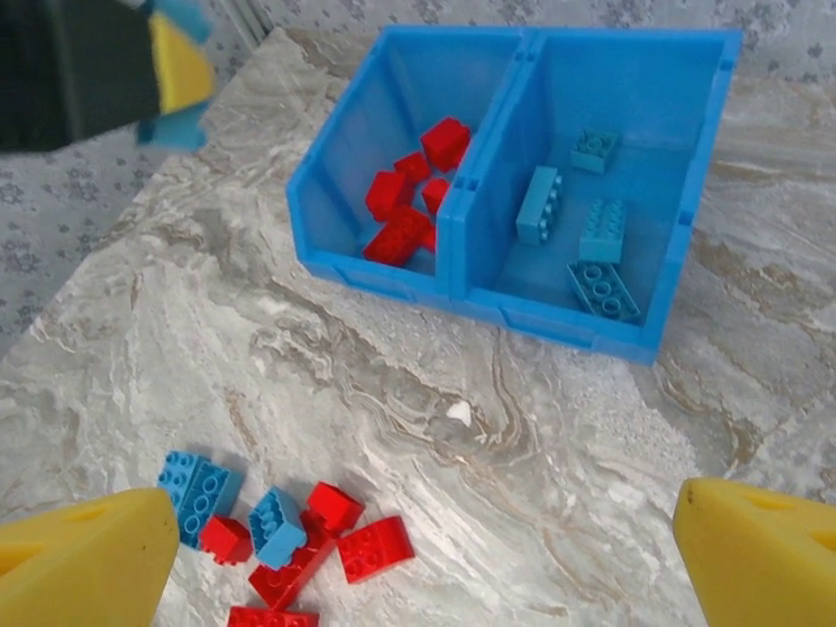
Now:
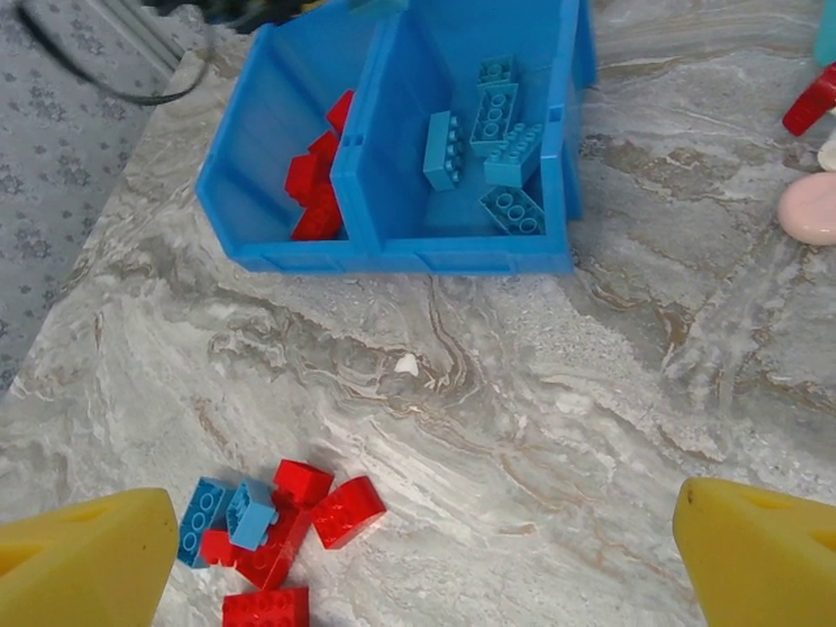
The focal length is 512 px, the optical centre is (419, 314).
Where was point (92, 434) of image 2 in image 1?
[110, 398]
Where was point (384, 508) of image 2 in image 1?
[413, 554]
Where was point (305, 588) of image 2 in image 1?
[315, 615]
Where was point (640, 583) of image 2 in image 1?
out of view
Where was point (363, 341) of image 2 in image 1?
[418, 376]
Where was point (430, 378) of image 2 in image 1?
[482, 431]
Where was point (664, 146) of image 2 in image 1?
[759, 259]
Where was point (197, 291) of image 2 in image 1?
[249, 279]
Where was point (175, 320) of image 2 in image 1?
[220, 303]
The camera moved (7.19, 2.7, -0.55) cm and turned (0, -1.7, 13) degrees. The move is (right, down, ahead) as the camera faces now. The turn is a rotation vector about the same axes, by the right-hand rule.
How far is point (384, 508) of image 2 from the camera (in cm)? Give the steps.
In image 1: (413, 554)
Lens distortion: small
Corrected for the turn = (413, 554) rotated by (0, 1.7, -13) degrees = (482, 548)
Shift in x = 482 − 384 = 98 px
Pixels from centre = 482 − 419 = 63 px
Depth = (focal length × move right − pixels from centre × move ahead) / shift = (512 × 7.19 − 63 × (-0.55)) / 98 = (3681.28 − (-34.65)) / 98 = 3715.93 / 98 = 37.9 cm
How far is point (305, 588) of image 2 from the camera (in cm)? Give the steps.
In image 1: (315, 615)
Lens distortion: small
Corrected for the turn = (315, 615) rotated by (0, 1.7, -13) degrees = (401, 628)
Shift in x = 401 − 305 = 96 px
Pixels from centre = 401 − 419 = -18 px
Depth = (focal length × move right − pixels from centre × move ahead) / shift = (512 × 7.19 − (-18) × (-0.55)) / 96 = (3681.28 − 9.9) / 96 = 3671.38 / 96 = 38.2 cm
